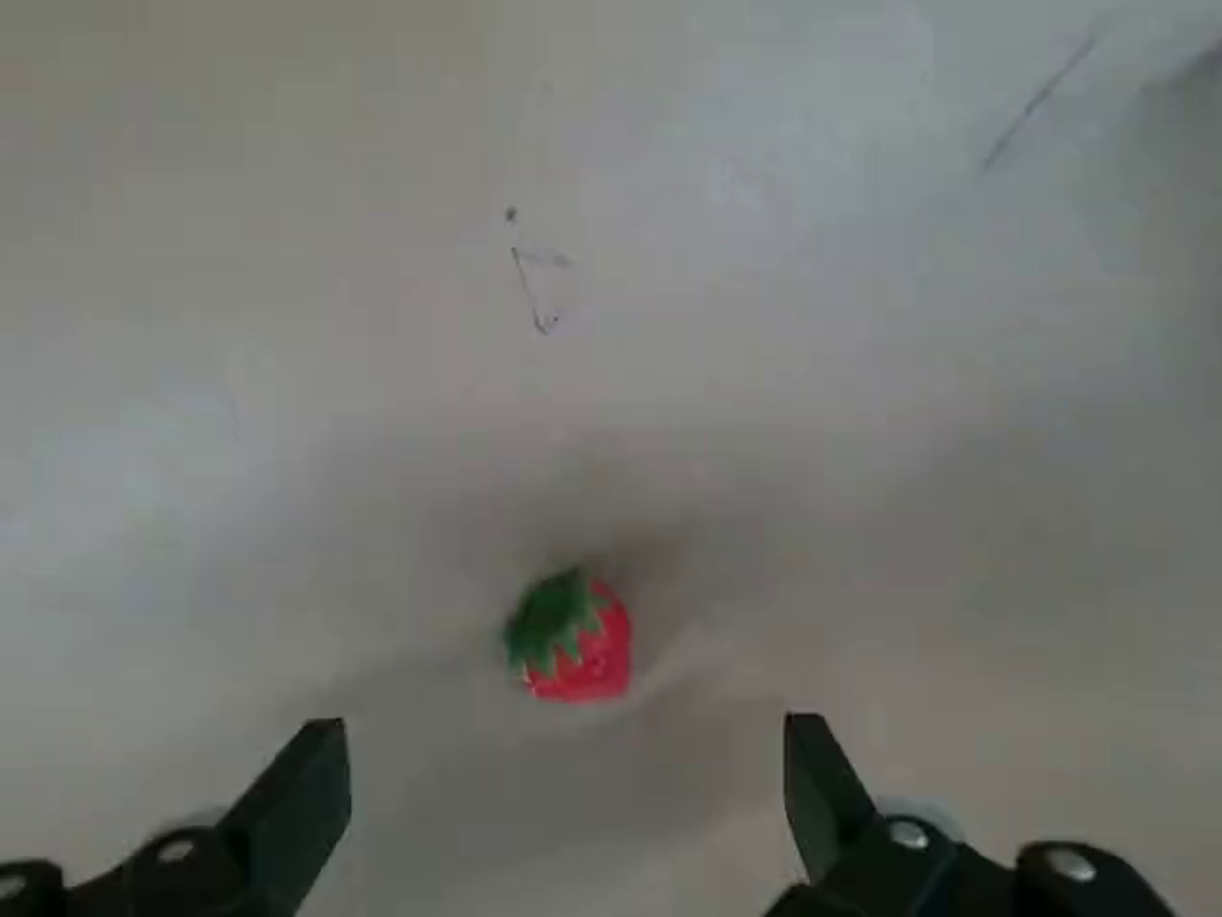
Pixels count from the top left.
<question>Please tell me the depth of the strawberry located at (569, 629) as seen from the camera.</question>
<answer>Depth: 179 mm.</answer>
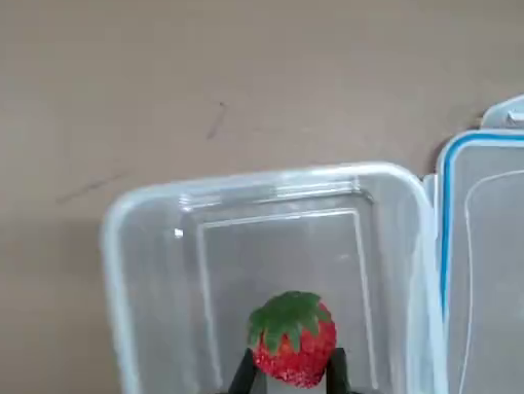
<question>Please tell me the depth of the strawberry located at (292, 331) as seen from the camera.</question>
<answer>Depth: 135 mm.</answer>
